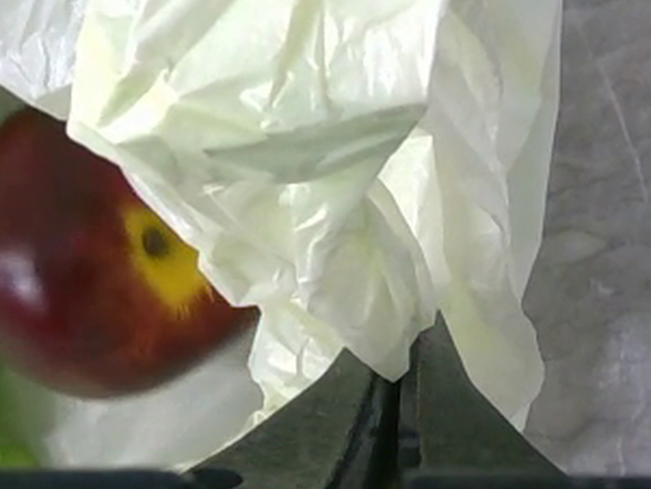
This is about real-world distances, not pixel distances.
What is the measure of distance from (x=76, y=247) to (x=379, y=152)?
0.10m

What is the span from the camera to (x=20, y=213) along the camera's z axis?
0.19 meters

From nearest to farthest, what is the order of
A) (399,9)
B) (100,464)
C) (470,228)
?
(399,9) → (470,228) → (100,464)

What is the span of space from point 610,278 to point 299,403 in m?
0.12

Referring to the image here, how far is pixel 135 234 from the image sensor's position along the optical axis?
0.647 ft

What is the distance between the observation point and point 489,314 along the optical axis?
156 mm

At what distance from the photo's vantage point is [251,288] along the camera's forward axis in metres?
0.14

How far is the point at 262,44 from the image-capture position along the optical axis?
0.386 ft

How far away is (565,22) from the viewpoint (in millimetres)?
196

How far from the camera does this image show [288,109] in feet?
0.39

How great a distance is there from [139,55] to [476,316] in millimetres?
74

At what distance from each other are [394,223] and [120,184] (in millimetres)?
83

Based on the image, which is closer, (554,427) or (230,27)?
(230,27)

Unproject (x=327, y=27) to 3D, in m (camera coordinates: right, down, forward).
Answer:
(0.000, -0.030, 0.117)

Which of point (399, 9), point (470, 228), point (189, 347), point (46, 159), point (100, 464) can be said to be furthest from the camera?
point (100, 464)

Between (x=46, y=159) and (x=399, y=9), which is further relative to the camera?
(x=46, y=159)

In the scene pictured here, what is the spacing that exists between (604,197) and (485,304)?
0.206ft

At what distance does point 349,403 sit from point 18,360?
0.430 feet

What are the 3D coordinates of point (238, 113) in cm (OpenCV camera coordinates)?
(-1.2, -1.8, 11.9)

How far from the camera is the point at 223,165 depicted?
0.12 meters

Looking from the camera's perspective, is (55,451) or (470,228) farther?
(55,451)

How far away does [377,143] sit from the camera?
11.7 cm

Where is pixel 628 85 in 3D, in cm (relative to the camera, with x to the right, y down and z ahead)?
(7.1, -3.7, 19.1)
